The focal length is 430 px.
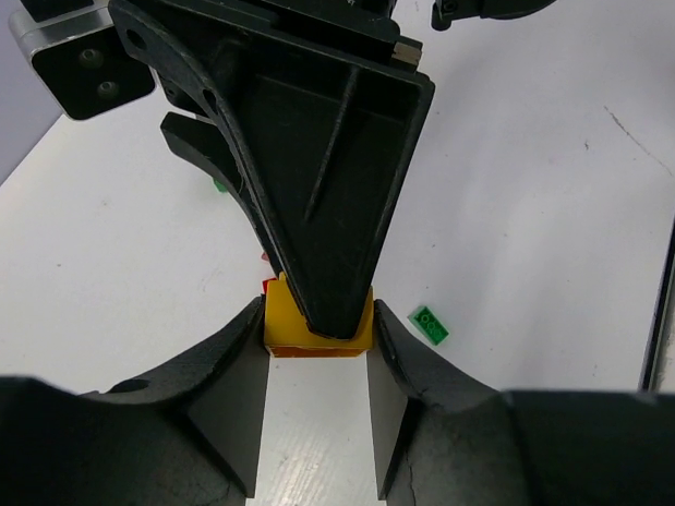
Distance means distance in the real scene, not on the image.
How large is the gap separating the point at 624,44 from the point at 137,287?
0.60m

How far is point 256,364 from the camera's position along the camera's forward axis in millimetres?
116

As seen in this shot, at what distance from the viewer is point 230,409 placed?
0.09m

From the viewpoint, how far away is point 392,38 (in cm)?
13.3

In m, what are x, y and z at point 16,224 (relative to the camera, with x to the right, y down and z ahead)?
(-0.366, -0.033, 0.483)

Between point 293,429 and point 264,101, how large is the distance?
0.980 ft

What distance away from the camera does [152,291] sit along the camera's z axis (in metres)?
0.43

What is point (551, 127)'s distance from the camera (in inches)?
17.79

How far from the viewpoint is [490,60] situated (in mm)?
500

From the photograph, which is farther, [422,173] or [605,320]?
[422,173]

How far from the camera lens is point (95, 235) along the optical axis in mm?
463

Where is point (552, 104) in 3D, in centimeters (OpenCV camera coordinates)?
(23.5, -16.3, 46.4)

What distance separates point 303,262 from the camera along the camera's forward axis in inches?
4.79

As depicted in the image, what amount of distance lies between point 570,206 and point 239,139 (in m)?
0.38

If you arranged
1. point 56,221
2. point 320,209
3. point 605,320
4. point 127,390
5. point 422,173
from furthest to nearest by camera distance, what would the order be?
point 56,221 → point 422,173 → point 605,320 → point 320,209 → point 127,390

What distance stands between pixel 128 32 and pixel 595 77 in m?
0.51

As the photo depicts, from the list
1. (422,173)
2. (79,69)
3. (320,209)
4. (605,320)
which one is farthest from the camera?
(422,173)

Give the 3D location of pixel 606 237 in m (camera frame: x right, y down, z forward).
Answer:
(0.252, -0.015, 0.395)

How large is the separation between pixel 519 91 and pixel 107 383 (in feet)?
1.72

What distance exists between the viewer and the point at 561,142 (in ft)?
1.45

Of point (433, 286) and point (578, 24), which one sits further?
point (578, 24)

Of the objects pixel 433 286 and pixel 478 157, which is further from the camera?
pixel 478 157

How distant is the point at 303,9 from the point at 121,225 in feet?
1.33
